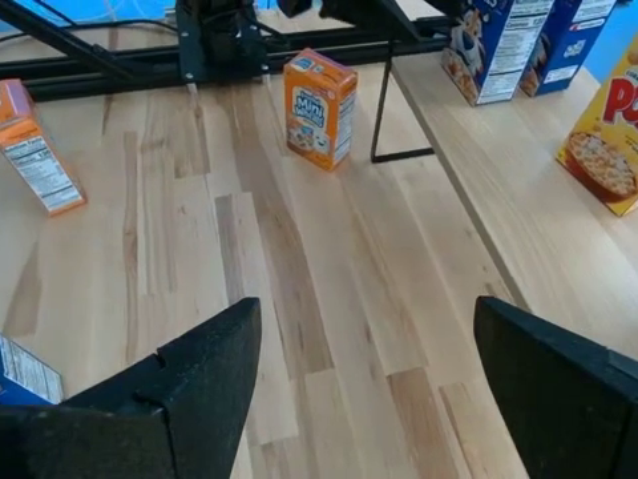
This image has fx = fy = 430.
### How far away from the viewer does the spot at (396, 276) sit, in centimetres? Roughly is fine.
46

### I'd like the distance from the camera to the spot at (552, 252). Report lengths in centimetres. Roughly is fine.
30

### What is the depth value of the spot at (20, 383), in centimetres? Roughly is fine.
31

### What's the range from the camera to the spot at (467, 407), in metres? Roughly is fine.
0.38

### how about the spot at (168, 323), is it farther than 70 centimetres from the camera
No.

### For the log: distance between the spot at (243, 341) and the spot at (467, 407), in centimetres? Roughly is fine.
35

